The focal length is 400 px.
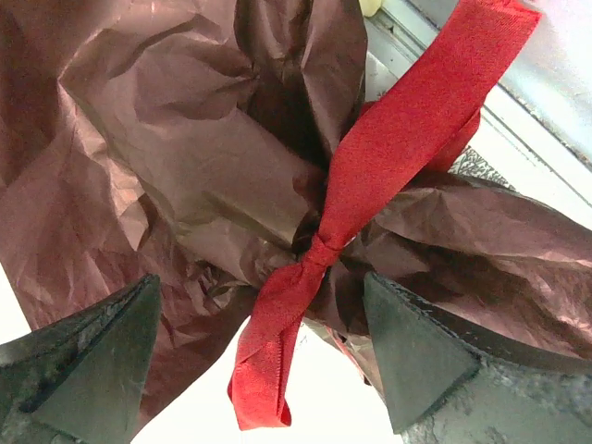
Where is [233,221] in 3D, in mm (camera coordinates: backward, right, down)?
(-142, -23, 0)

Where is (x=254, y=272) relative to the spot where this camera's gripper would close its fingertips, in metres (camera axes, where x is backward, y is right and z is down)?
(-0.002, -0.003, -0.001)

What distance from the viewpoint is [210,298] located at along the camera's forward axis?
17.0 centimetres

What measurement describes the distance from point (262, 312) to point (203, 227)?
0.038 metres

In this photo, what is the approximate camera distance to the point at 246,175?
131 millimetres

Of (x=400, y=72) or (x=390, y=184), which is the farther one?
(x=400, y=72)

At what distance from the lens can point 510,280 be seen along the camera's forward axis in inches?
5.87

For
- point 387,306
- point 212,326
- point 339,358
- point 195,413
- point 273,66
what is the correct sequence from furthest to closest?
point 195,413 → point 339,358 → point 212,326 → point 273,66 → point 387,306

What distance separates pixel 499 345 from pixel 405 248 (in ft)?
0.262

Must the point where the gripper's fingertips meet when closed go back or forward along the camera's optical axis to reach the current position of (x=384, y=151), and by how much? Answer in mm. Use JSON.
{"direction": "back", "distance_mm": 23}

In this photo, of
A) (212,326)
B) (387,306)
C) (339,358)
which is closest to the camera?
(387,306)

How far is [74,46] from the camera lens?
0.398ft

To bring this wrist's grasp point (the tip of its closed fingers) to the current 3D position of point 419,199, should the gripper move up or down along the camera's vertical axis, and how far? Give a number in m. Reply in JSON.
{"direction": "up", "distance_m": 0.028}

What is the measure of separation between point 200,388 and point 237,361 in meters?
0.125

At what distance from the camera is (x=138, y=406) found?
113 millimetres

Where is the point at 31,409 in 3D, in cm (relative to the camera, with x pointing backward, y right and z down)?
(-6.2, -4.3, 3.1)

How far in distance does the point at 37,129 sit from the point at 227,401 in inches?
7.98

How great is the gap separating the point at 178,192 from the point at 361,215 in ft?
0.200

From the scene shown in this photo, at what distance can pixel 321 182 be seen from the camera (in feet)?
0.453

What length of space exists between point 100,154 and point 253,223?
68 millimetres

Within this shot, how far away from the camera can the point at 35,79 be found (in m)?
0.121

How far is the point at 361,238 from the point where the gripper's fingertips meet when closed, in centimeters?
3.9

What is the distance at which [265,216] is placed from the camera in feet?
0.444

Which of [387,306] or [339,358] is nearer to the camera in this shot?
[387,306]

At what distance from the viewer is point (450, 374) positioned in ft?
0.263

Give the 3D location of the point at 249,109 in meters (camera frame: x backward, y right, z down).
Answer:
(-0.140, -0.017, -0.039)
